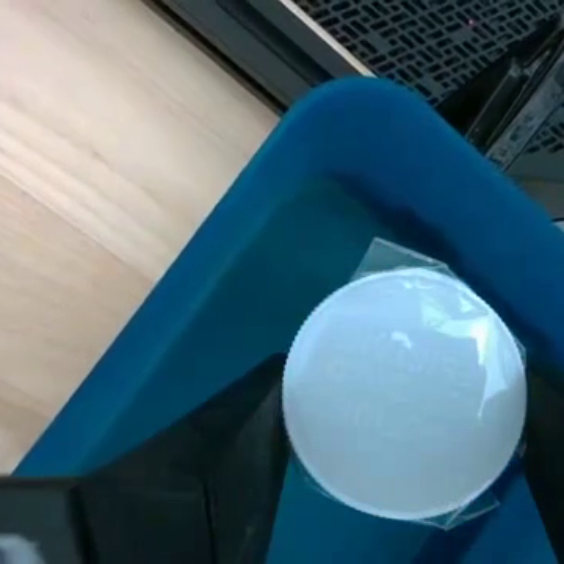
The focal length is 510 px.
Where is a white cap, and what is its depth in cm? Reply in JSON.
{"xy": [404, 376], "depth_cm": 9.2}
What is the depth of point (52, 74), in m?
0.140
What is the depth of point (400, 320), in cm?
9.2
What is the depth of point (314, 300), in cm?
15.7
